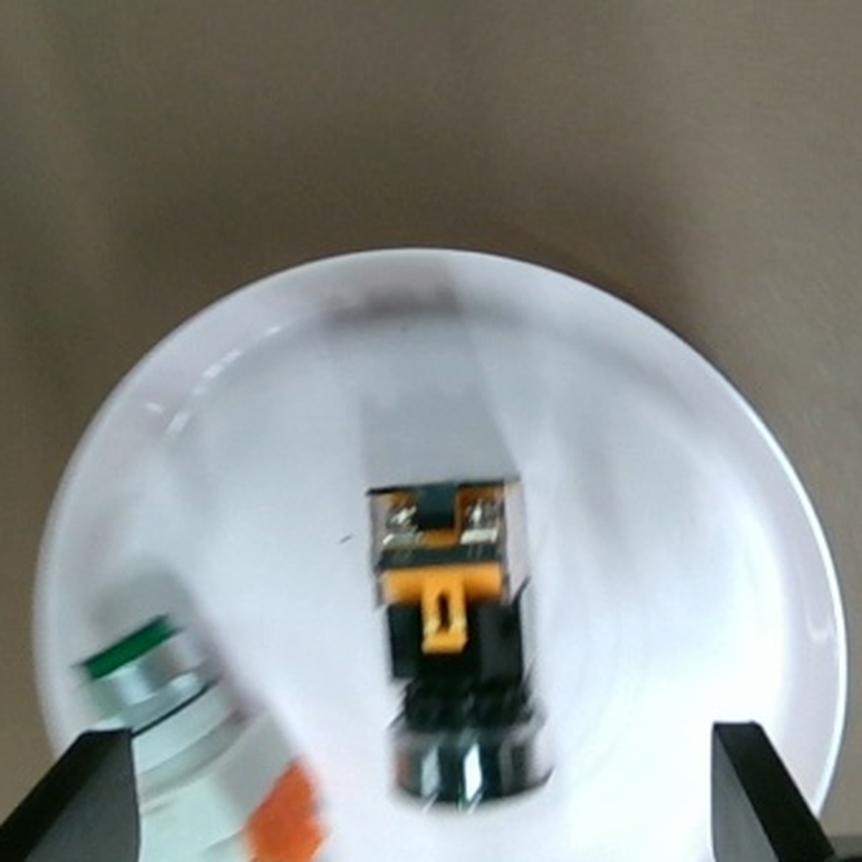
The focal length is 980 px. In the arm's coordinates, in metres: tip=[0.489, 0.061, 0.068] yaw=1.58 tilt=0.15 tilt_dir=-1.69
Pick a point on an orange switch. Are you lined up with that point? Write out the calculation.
Orange switch: pixel (449, 621)
Where the gripper would land: (460, 661)
Offset right in the image ≈ -0.002 m
Offset up in the image ≈ 0.009 m
Image right, in the arm's axes = (cos(yaw), sin(yaw)) = (cos(1.58), sin(1.58)) = (-0.009, 1.000)
Image up, in the arm's axes = (-sin(yaw), cos(yaw)) = (-1.000, -0.009)
Move = offset right * image right + offset up * image up = -0.002 * (-0.009, 1.000) + 0.009 * (-1.000, -0.009) = (-0.009, -0.002) m
Target = tip + move = (0.489, 0.061) + (-0.009, -0.002) = (0.480, 0.059) m
Distance to move = sqrt((-0.009)^2 + (-0.002)^2) = 0.009 m
Lined up (within 0.02 m)? 0.009 < 0.02, so yes
